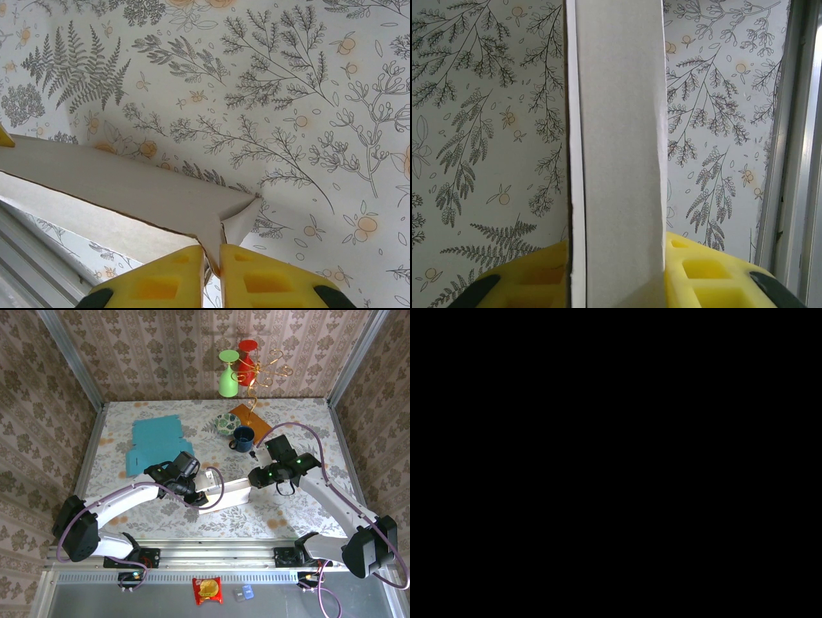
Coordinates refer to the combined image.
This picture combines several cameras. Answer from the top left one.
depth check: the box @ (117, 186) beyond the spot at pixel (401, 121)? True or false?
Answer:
False
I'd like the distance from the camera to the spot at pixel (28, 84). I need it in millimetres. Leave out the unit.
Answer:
327
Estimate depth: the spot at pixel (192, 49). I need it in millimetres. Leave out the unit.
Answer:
255
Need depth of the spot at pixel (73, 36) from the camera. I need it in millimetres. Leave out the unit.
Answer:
304
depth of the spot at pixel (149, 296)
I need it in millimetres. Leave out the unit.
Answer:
72
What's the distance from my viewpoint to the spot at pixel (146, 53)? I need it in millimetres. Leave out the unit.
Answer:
271
